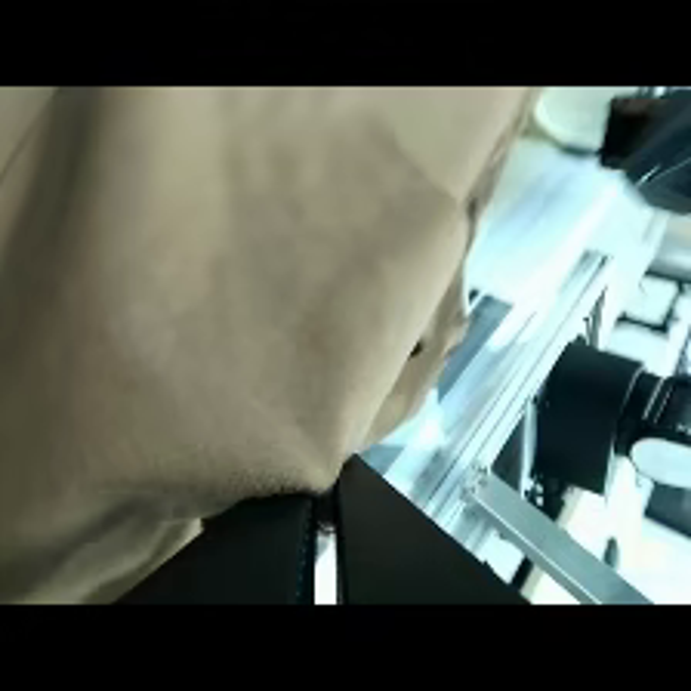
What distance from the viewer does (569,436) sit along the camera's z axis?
2.248 feet

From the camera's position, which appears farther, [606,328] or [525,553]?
[606,328]

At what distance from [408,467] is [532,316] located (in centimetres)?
21.8

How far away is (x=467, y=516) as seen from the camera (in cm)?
60.9

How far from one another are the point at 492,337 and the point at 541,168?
13.3 cm

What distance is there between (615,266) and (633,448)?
0.254 m

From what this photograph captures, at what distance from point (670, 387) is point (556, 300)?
0.129 meters

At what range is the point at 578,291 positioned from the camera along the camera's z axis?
2.441 ft

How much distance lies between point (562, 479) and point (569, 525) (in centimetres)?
22.5

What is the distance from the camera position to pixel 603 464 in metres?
0.676

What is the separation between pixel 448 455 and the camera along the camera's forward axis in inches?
22.98

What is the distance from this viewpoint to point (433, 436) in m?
0.537

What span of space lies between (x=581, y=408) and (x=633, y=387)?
0.049 m

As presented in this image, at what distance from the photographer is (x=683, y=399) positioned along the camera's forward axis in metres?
0.644

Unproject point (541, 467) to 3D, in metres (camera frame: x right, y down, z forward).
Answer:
(0.217, 0.109, 0.733)

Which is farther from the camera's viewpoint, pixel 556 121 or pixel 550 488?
pixel 550 488

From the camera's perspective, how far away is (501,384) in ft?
2.094

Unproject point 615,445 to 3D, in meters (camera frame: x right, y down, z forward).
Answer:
(0.263, 0.079, 0.664)

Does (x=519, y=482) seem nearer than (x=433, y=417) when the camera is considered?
No

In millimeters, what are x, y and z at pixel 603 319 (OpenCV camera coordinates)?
(320, -43, 843)

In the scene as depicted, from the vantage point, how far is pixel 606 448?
664mm
